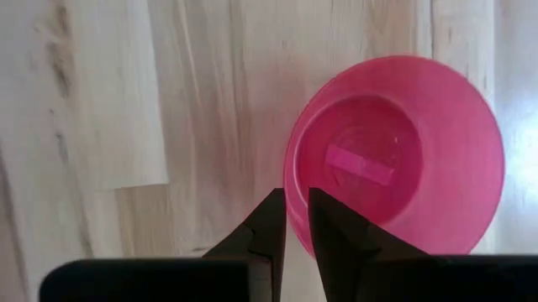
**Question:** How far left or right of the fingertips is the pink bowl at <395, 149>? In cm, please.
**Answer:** 6.7 cm to the right.

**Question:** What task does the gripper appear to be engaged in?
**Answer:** Possibly picking up or placing an object

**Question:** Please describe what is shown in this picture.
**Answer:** The picture shows a black gripper at the edge of a pink bowl containing a small pink block-like object, above a light wood-patterned surface.

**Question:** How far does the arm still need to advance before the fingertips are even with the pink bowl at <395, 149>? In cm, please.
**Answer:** ~6.4 cm.

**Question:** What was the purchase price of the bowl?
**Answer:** The price of the bowl cannot be determined from the photo.

